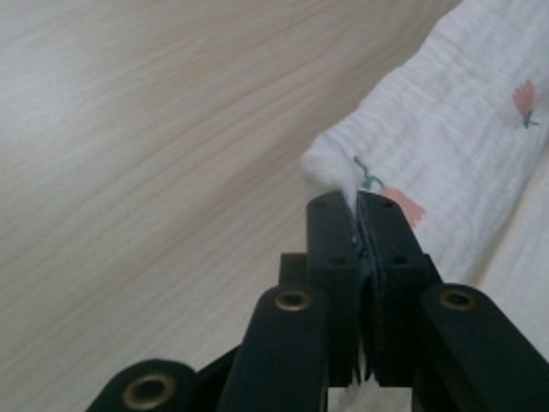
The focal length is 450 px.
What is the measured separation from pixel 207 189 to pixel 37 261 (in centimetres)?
7.8

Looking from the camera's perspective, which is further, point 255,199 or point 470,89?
point 255,199

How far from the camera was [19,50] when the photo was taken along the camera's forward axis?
0.273 metres

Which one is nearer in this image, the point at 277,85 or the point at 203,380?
the point at 203,380

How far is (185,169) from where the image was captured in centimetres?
22.7

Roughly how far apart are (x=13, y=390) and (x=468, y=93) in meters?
0.206

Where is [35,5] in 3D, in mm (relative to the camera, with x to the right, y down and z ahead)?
(-158, -134, 305)

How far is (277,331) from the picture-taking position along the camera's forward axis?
2.53 inches

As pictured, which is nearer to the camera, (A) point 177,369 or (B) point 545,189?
(A) point 177,369

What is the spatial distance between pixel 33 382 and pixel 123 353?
3.0cm

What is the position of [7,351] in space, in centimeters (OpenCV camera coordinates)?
(-9.5, 5.2, 16.5)

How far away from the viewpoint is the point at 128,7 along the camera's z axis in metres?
0.317

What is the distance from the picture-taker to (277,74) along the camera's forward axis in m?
0.285

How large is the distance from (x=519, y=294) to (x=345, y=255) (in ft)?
0.514

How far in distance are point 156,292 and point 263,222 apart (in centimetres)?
5.7

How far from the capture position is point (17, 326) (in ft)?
0.561

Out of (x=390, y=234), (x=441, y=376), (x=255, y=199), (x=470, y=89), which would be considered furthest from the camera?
(x=255, y=199)

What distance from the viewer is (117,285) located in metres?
0.184

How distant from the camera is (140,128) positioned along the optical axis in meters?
0.243

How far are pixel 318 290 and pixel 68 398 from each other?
0.123 m

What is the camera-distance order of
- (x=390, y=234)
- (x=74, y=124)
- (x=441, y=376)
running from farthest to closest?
(x=74, y=124)
(x=390, y=234)
(x=441, y=376)

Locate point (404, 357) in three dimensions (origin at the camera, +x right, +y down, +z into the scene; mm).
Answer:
(23, 26, 75)

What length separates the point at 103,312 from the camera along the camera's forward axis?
177mm
